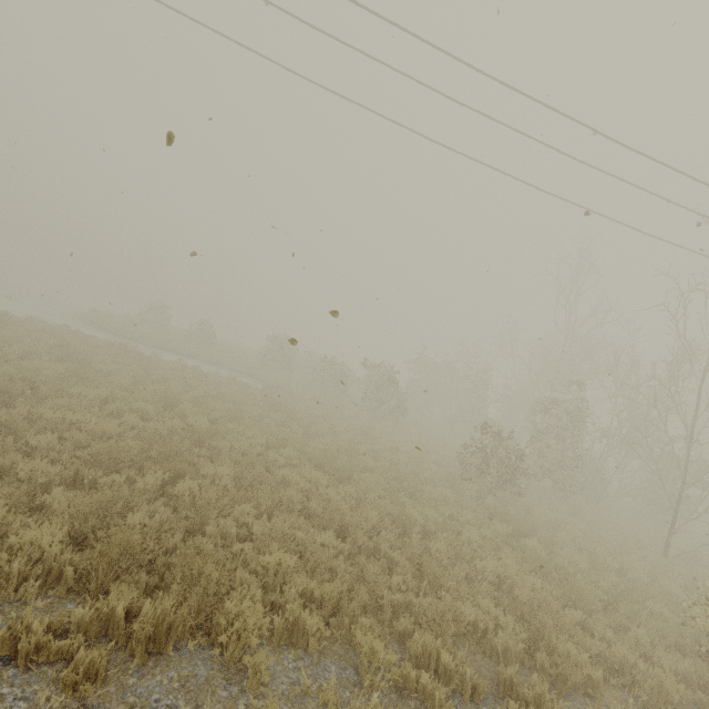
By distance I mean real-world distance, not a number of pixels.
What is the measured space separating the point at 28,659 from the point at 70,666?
15.4 inches

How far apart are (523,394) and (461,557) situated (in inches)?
748

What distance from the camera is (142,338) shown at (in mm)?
24453

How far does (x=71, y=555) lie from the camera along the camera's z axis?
4375 mm

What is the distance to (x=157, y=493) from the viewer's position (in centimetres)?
654

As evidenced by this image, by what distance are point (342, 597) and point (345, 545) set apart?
1609 millimetres

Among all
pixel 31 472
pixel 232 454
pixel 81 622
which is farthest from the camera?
pixel 232 454

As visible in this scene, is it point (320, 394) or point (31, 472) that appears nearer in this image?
point (31, 472)

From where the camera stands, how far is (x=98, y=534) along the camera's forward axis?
480 cm

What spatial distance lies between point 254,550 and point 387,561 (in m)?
2.73

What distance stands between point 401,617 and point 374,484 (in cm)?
494

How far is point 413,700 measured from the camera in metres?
4.12

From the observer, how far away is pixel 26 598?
3891 mm

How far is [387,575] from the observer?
239 inches

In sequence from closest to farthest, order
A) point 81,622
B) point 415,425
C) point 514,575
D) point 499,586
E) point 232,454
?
point 81,622
point 514,575
point 499,586
point 232,454
point 415,425

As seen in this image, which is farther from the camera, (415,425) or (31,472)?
(415,425)

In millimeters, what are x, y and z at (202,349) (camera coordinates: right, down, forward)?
(-11219, -367, 26109)

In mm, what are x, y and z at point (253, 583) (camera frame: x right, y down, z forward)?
(-1417, 3199, 4957)

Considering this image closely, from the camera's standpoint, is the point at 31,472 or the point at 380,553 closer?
the point at 31,472

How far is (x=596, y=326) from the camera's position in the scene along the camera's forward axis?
70.6ft

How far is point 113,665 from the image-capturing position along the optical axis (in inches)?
137

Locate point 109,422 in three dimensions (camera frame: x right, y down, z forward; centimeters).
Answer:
(-564, 157, 815)

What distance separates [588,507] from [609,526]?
242cm
